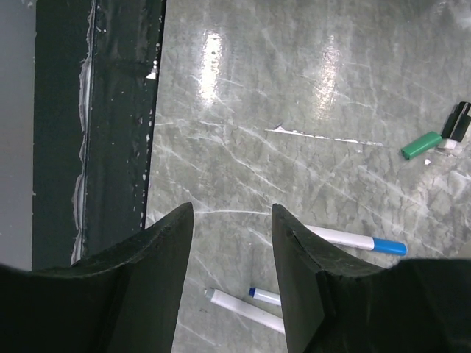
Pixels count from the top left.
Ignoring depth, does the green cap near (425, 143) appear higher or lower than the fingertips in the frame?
higher
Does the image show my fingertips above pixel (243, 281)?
yes
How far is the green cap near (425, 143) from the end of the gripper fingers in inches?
roughly 7.7 inches
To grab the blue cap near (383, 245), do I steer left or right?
right
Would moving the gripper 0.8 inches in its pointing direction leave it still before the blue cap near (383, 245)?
yes
